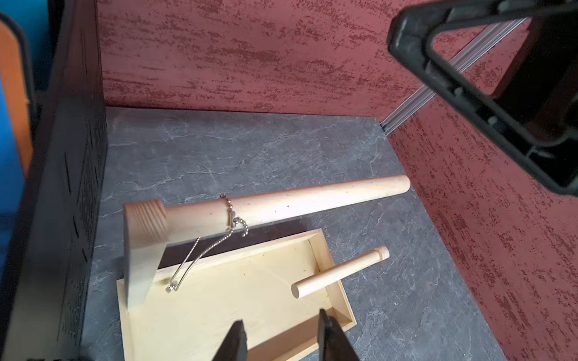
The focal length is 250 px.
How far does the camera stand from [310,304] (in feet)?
1.337

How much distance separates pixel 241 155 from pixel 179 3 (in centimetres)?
23.1

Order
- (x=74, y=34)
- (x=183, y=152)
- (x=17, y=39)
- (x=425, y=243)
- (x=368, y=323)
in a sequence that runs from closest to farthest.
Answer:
(x=17, y=39), (x=74, y=34), (x=183, y=152), (x=368, y=323), (x=425, y=243)

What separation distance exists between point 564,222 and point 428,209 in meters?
0.278

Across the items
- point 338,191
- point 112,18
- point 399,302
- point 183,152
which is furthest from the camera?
point 399,302

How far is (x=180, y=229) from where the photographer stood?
123 millimetres

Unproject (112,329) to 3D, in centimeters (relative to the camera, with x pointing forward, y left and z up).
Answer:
(27.7, 19.7, -15.6)

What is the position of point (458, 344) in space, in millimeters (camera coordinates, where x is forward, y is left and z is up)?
(535, -357, -325)

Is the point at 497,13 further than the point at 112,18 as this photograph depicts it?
No

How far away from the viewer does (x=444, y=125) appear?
2.360ft

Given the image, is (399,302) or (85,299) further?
(399,302)

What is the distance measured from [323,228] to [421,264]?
276 millimetres

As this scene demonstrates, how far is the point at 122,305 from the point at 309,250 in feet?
0.942

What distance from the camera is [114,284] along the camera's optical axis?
11.68 inches

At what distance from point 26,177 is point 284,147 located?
0.472m

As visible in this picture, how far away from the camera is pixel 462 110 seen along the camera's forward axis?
0.323ft

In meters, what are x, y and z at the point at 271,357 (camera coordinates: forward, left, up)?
(0.343, 0.024, -0.227)

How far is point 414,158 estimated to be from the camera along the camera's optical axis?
795 mm

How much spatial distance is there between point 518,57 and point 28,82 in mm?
204

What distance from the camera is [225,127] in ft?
1.602

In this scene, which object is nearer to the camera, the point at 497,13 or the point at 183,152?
the point at 497,13

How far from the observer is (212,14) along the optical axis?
34.9cm

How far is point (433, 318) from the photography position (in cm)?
53.5
